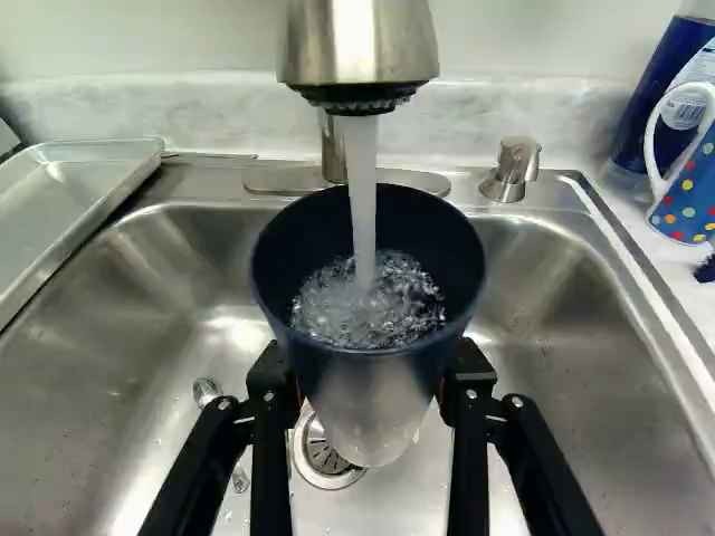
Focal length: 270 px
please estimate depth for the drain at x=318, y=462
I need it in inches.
13.1 in
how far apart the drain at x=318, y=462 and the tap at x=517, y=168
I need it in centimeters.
41.8 cm
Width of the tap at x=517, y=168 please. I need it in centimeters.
4.5 cm
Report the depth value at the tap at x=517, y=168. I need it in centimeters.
28.2 cm
